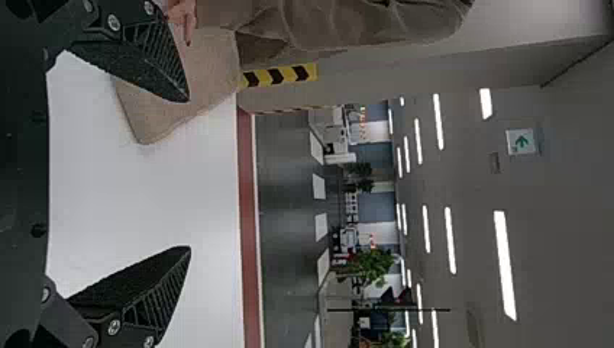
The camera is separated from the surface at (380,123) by 10.23 m.
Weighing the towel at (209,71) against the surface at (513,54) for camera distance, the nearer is the towel at (209,71).
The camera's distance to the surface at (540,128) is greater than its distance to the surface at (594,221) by 0.58 m.
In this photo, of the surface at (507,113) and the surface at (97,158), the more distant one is the surface at (507,113).
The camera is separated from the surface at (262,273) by 3.31 m.
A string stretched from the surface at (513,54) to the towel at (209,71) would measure 2.27 m.
